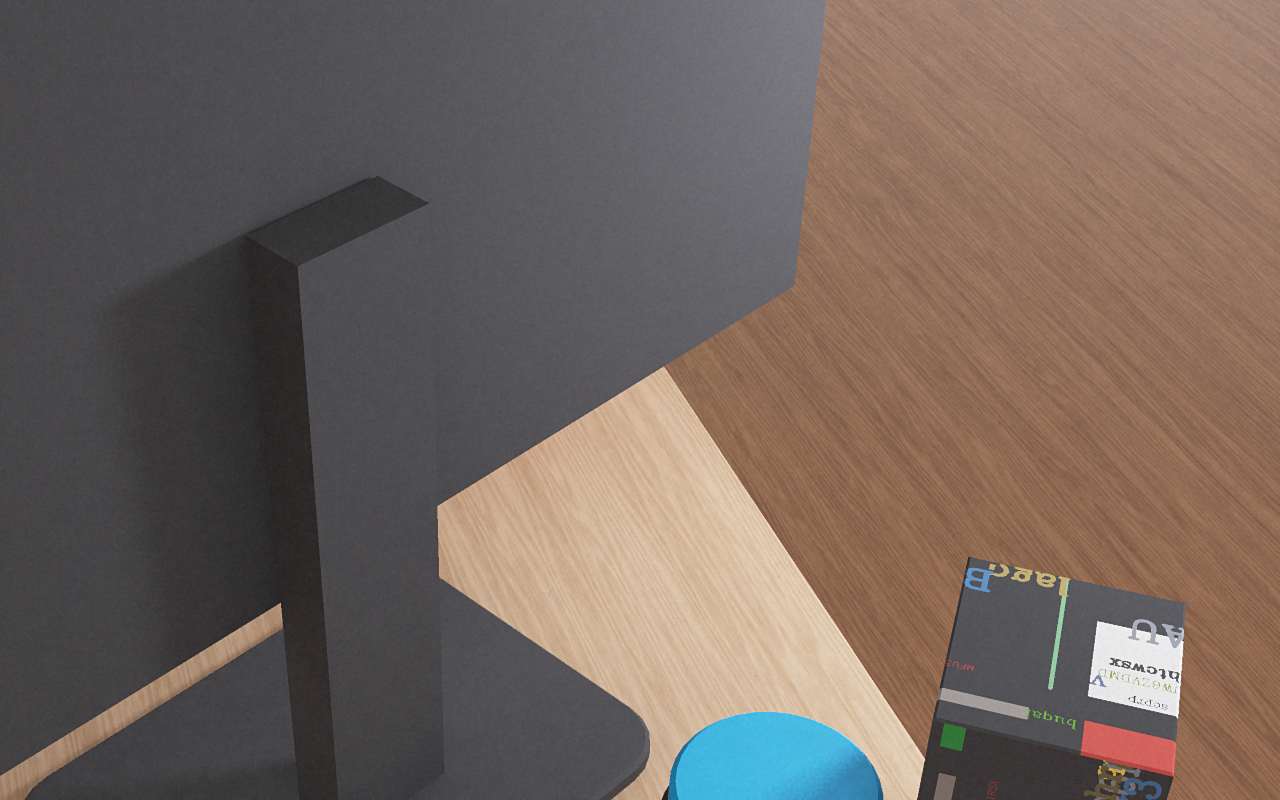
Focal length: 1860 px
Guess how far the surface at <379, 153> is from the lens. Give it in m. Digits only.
0.62

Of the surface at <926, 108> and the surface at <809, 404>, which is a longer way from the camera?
surface at <926, 108>

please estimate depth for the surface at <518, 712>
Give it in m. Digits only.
0.79

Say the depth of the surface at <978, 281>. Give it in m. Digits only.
2.74

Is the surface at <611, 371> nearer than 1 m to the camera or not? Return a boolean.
True

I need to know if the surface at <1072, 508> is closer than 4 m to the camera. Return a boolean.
True

